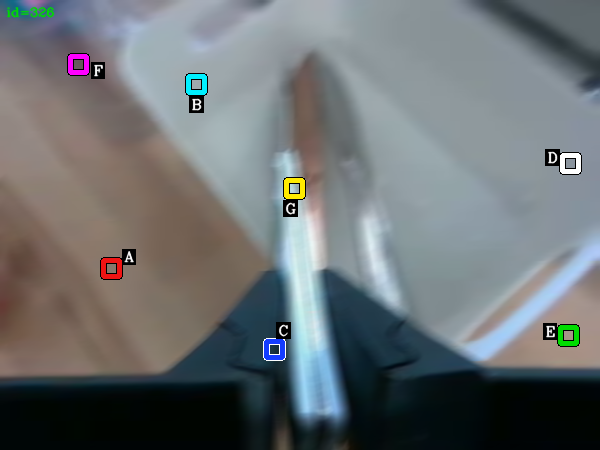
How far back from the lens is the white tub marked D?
18.1cm
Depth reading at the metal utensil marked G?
12.8cm
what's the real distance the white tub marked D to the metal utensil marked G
13.0cm
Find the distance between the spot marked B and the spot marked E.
23.6cm
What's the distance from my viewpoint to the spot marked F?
27.6cm
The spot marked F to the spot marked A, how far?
15.7cm
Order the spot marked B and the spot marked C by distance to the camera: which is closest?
the spot marked C
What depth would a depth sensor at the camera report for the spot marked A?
22.5cm
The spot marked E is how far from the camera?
21.6cm
